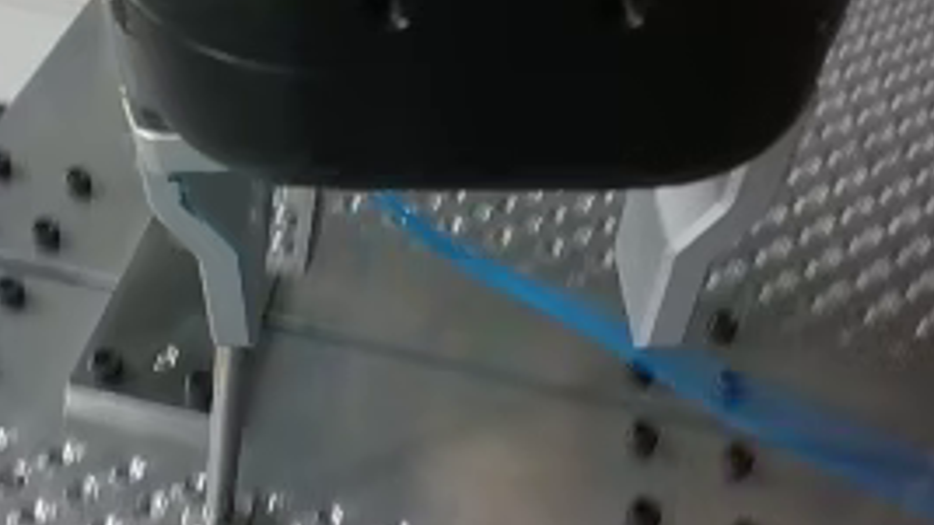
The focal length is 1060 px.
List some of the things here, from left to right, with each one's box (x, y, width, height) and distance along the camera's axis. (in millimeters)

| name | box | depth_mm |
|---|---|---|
| black screw | [87, 346, 39, 39] | 333 |
| black screw | [185, 368, 28, 45] | 333 |
| black screw | [630, 420, 31, 38] | 343 |
| black screw | [707, 308, 31, 38] | 385 |
| black screw | [724, 441, 32, 42] | 347 |

